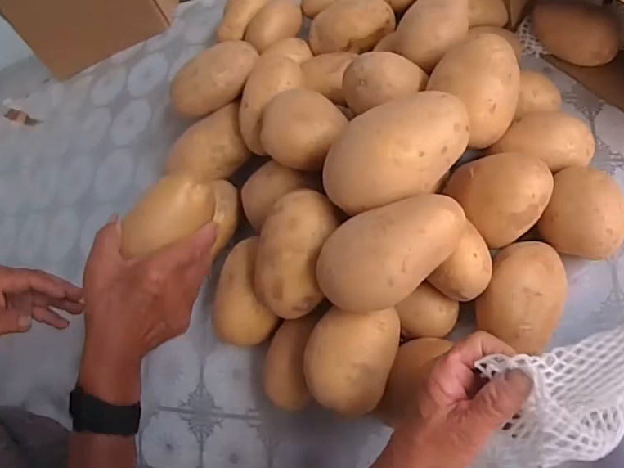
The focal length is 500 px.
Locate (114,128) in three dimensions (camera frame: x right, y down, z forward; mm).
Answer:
(-317, -153, 721)

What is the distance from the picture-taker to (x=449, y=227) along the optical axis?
0.345 m

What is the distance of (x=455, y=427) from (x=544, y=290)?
163 mm

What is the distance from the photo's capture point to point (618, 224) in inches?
14.58

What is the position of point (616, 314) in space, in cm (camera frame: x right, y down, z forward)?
(27.1, 7.5, 39.0)

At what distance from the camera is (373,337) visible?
0.371m

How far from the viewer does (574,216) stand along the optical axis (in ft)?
1.237

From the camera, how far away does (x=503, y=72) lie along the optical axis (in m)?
0.395

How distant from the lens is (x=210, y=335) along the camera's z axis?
20.63 inches

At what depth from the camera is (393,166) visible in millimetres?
361

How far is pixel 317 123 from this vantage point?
43.9 cm

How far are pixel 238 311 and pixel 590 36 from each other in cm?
45.7

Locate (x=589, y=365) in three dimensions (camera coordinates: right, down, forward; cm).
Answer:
(17.0, 8.5, 27.3)

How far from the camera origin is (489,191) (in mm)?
387
